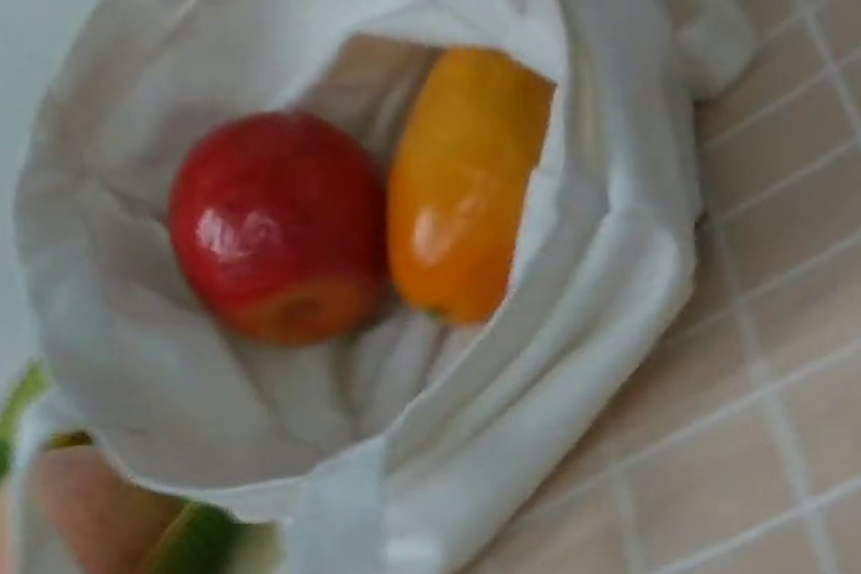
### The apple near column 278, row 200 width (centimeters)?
7.5

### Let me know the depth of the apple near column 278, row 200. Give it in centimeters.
42.5

